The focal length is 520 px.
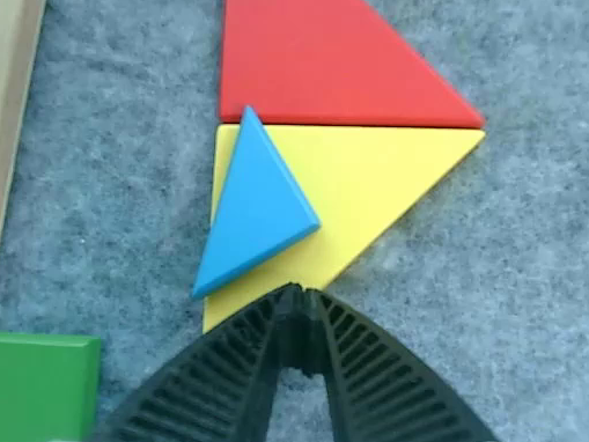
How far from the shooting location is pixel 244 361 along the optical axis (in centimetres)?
9.8

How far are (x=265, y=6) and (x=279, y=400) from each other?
10.1 cm

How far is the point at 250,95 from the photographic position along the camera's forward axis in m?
0.132

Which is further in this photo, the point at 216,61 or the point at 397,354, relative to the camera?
the point at 216,61

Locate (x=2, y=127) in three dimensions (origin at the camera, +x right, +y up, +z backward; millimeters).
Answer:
(-75, 24, -140)

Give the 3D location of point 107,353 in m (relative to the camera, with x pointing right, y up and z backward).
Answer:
(-0.048, -0.034, -0.140)

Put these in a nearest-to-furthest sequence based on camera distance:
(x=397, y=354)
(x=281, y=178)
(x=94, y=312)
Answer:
(x=397, y=354) → (x=281, y=178) → (x=94, y=312)

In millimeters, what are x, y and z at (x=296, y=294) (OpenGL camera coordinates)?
(1, -16, -115)

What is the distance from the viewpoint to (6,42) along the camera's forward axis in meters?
0.141

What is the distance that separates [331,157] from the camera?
0.127 meters

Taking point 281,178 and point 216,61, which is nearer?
point 281,178

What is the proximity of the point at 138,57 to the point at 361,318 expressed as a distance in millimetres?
95

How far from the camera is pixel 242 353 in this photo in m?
0.102

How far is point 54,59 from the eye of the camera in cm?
14.9

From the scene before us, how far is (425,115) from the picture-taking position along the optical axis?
12.5cm

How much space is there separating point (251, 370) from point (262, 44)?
0.082 m

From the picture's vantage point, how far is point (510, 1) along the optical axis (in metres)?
0.135

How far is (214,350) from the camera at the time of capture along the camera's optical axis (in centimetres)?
10.1

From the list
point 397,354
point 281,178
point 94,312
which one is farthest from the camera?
point 94,312

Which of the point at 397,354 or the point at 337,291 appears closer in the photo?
the point at 397,354

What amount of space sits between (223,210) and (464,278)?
0.204ft

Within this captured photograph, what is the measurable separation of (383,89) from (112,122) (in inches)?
2.90

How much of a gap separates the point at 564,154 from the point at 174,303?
0.354ft
